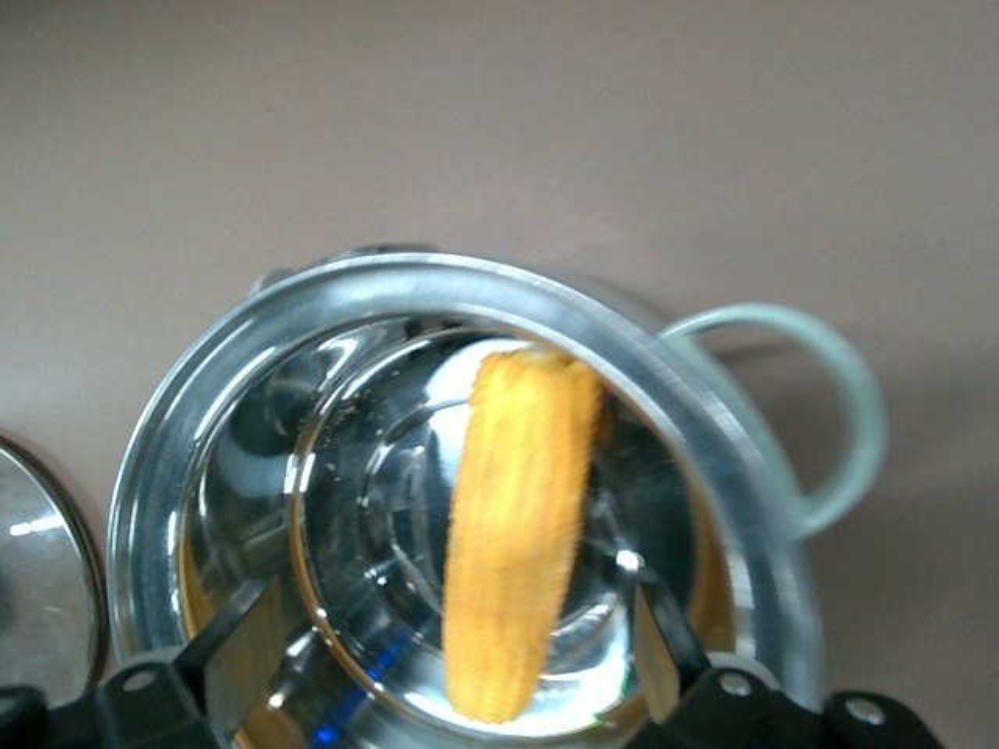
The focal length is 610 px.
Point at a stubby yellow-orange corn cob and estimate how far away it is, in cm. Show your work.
Position in the image: (515, 531)
Endpoints: (450, 526), (576, 545)
Span in the image = √((576 - 450)² + (545 - 526)²) = 127 px
Actual span ≈ 4.8 cm
Distance from the camera = focal length · actual span / span in the image = 610 · 4.8 / 127 = 23.1 cm
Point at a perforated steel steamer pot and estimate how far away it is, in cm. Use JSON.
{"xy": [292, 451], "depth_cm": 27.9}
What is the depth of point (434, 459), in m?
0.299
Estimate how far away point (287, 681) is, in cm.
27.7
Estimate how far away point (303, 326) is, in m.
0.198
